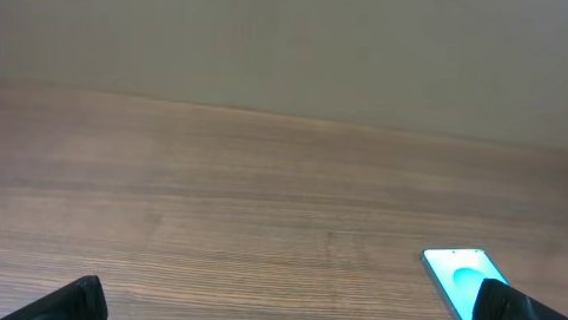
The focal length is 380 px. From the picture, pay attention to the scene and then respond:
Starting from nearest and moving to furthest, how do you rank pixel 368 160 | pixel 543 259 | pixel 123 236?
pixel 123 236, pixel 543 259, pixel 368 160

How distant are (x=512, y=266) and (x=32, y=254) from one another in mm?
441

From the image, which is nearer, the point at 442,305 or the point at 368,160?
the point at 442,305

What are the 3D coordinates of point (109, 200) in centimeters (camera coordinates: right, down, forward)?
(-17.4, 4.0, 38.6)

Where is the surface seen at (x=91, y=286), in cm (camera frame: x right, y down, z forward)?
(-4.5, 2.9, 9.0)

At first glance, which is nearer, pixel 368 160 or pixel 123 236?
pixel 123 236

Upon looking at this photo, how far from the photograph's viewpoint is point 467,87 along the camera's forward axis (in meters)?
0.611

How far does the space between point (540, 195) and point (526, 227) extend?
0.104 m

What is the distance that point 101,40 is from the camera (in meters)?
0.575

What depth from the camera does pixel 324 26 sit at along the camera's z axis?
565 millimetres

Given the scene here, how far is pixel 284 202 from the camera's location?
0.422 meters

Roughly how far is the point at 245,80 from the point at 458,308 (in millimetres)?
437

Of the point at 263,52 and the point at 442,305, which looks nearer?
the point at 442,305

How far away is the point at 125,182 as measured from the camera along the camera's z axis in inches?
16.32

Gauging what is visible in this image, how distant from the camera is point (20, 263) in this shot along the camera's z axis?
0.304 meters

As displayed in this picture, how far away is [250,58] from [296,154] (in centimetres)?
17.6

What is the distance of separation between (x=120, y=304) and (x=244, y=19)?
1.379ft

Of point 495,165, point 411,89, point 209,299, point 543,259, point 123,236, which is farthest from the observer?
point 411,89

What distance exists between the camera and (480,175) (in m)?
0.538

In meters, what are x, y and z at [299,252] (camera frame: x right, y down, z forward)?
(0.015, 0.086, 0.356)

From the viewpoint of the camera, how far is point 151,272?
31.4 cm

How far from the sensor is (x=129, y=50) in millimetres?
583

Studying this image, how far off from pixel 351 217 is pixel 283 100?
273 millimetres
